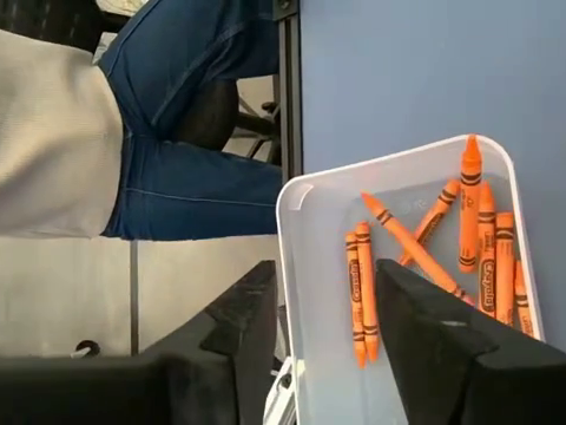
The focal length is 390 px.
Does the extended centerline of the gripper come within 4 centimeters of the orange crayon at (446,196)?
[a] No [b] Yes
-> a
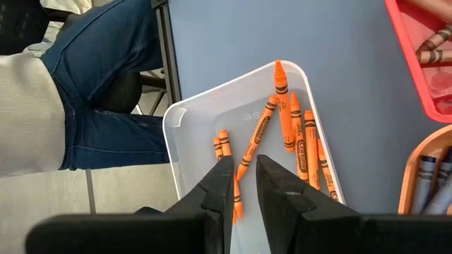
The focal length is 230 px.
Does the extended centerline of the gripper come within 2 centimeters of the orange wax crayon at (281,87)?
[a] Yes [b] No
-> b
